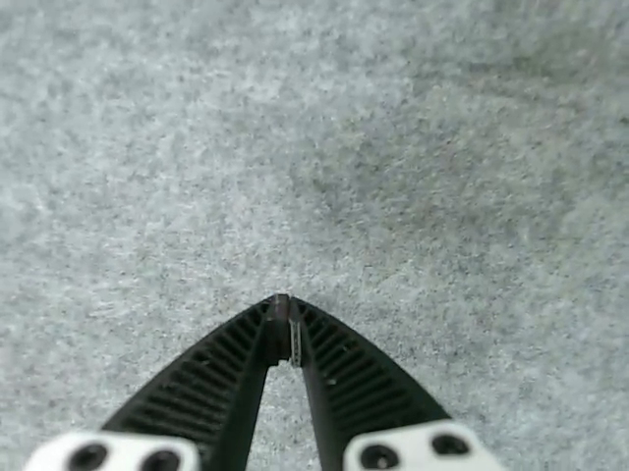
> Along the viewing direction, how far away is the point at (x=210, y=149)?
13.0 centimetres from the camera.
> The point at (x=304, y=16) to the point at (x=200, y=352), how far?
My estimate is 8.8 centimetres.
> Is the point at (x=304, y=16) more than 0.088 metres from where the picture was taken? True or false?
true
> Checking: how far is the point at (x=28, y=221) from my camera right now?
Roughly 14.1 centimetres from the viewpoint.
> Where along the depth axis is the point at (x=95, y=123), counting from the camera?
12.9 centimetres from the camera.
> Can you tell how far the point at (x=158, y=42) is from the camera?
About 12.0 centimetres.
